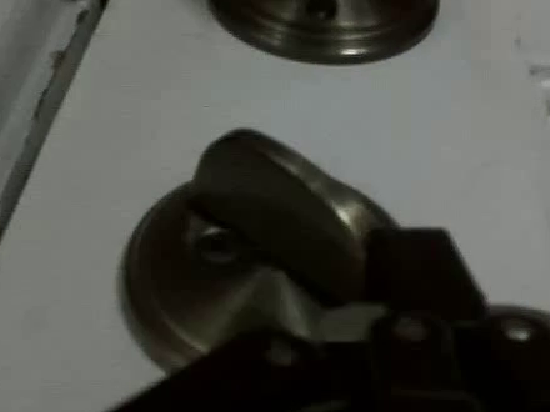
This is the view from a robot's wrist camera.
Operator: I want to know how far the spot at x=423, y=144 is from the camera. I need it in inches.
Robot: 9.1 inches
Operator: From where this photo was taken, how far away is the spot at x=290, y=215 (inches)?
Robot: 7.0 inches
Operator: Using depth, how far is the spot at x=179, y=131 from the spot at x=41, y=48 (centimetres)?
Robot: 4.7 centimetres
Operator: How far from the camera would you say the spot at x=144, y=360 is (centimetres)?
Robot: 17.8 centimetres
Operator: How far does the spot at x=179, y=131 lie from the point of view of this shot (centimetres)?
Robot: 22.8 centimetres
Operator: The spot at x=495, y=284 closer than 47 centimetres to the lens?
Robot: Yes
